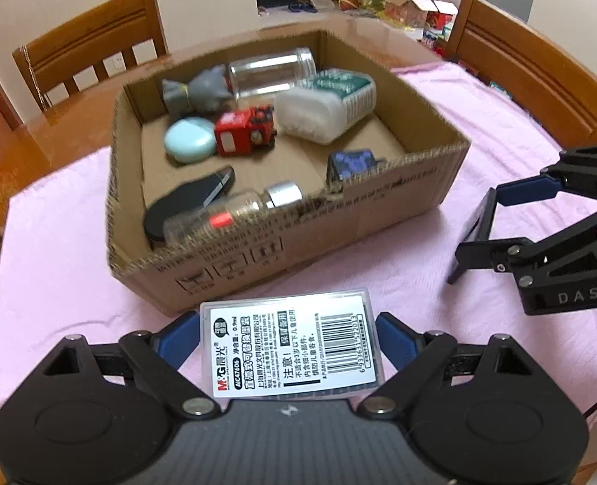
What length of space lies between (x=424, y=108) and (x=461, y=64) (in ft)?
1.459

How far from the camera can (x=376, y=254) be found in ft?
0.780

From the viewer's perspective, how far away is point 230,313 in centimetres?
14.3

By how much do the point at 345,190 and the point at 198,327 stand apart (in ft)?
0.357

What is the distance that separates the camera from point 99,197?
10.84 inches

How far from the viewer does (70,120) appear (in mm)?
368

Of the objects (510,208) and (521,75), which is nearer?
(510,208)

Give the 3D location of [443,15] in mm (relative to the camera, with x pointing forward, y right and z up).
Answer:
(2322, 1568, 2411)

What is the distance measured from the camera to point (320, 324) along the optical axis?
142 millimetres

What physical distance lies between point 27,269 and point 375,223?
347 millimetres

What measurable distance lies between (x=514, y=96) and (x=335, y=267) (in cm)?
52.2

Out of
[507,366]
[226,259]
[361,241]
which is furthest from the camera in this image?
[361,241]

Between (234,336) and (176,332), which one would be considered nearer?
(176,332)

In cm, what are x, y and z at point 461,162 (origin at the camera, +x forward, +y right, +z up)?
(20.6, 12.5, 6.1)

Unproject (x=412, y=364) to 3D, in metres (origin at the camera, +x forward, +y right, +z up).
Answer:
(0.078, 0.032, -0.034)

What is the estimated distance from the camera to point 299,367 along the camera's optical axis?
13.3 cm

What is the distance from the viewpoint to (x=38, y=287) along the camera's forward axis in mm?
220

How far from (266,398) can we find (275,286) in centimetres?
10.7

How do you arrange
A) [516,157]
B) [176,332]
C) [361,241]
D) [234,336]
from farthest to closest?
[516,157] > [361,241] > [234,336] > [176,332]

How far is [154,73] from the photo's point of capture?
0.902 ft

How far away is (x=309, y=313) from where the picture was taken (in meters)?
0.145

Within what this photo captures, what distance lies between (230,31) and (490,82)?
187.4 cm

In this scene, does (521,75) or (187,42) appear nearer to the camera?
(521,75)
